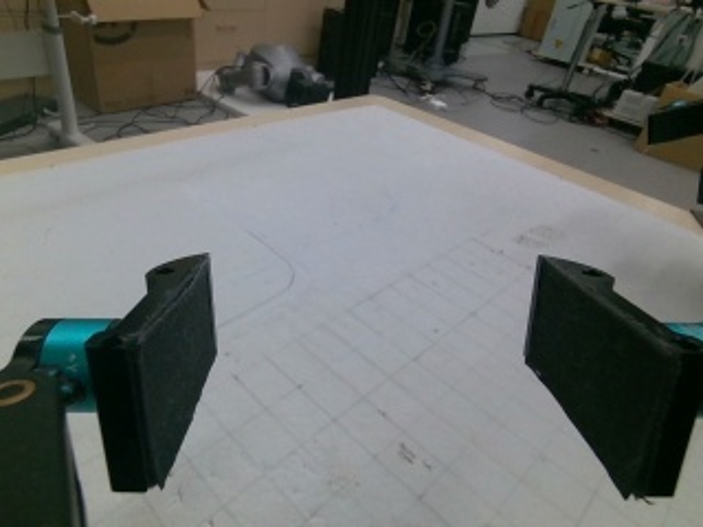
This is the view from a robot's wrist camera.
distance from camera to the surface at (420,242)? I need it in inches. Around 13.8 in.
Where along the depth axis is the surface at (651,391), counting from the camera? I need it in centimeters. Looks like 7.2 cm.
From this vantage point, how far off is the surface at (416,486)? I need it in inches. Roughly 7.6 in from the viewpoint.
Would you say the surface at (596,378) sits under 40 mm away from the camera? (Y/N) N.
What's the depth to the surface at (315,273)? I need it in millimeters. It's 300 mm away.
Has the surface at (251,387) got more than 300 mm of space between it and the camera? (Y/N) N.
